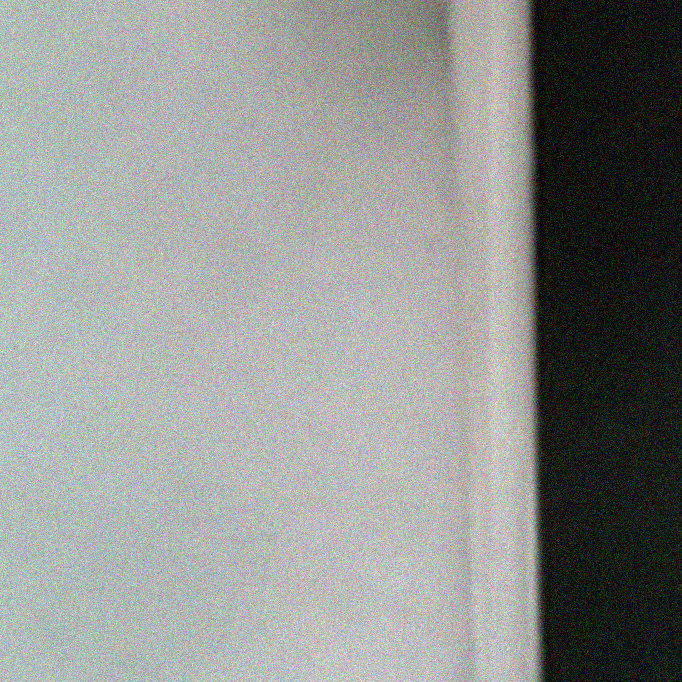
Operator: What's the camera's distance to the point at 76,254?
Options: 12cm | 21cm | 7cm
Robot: 12cm
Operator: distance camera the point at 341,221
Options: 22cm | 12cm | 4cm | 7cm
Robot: 12cm
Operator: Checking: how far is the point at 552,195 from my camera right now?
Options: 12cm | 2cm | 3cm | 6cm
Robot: 12cm
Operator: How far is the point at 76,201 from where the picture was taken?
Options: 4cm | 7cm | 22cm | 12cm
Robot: 12cm
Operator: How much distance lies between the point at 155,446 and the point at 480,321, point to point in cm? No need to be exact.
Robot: 4cm
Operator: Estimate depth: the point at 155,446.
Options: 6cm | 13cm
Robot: 13cm
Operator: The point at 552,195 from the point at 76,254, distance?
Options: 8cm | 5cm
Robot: 5cm
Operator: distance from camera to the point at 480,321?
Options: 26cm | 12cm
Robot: 12cm
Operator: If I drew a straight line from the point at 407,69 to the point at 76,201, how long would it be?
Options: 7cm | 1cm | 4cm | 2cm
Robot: 4cm
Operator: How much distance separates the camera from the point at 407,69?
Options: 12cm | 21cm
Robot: 12cm
